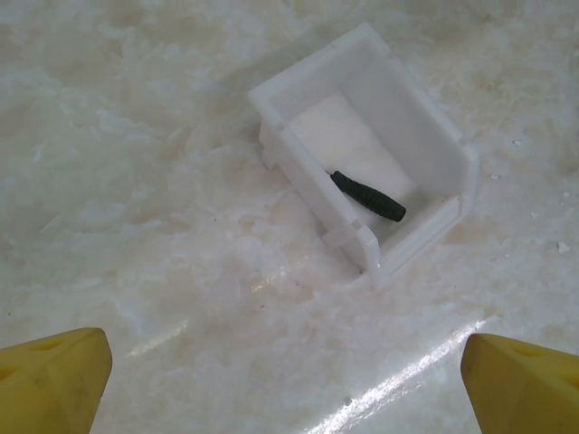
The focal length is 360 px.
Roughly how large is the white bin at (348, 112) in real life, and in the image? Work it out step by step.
Real size ≈ 18.4 cm
Edge pixels: (292, 67), (436, 239)
Size in the image = √((436 - 292)² + (239 - 67)²) = 224 px
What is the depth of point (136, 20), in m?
0.346
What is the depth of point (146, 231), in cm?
30.7
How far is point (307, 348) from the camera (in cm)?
30.5
